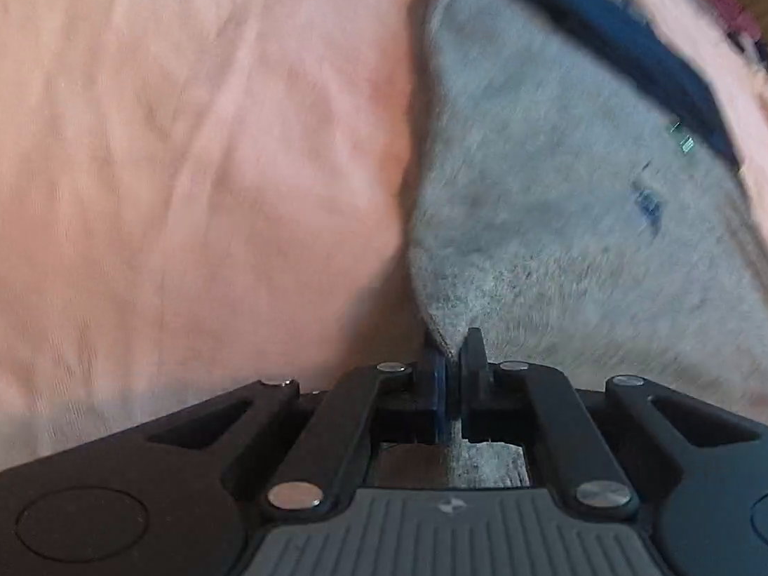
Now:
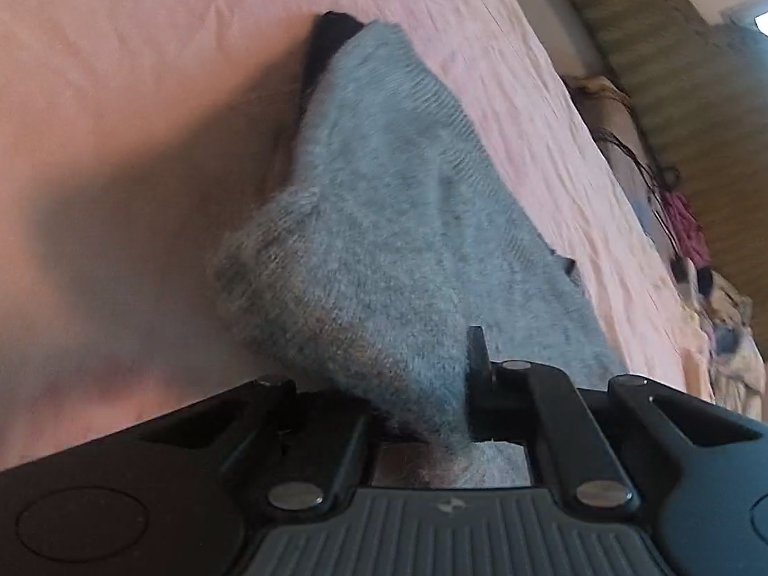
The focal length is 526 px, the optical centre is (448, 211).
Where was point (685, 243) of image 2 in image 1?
[734, 22]
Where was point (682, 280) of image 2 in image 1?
[743, 52]
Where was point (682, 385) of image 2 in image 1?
[765, 124]
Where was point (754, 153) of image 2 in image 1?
out of view
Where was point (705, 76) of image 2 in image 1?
out of view
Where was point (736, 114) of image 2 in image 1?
out of view
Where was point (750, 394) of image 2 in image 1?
out of view
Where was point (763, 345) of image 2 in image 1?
out of view
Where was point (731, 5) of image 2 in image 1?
out of view
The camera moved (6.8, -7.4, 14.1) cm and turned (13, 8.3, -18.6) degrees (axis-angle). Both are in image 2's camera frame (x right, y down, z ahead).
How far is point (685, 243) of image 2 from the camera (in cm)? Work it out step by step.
In image 1: (734, 22)
Lens distortion: too large to triangulate
Depth by eye ≈ 154.0 cm
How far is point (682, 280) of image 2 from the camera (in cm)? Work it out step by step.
In image 1: (743, 52)
Lens distortion: too large to triangulate
Depth by eye ≈ 136.2 cm
